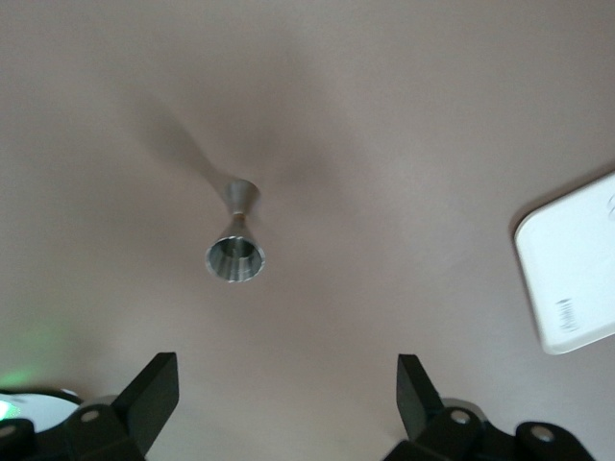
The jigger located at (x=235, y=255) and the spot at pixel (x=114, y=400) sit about two hundred twenty-one millimetres from each other.
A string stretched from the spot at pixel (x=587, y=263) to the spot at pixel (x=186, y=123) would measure five hundred fifty-two millimetres.
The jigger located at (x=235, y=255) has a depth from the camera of three hundred thirty-seven millimetres.
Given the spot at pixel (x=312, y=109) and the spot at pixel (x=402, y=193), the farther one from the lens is the spot at pixel (x=402, y=193).
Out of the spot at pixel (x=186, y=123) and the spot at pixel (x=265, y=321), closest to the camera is the spot at pixel (x=186, y=123).
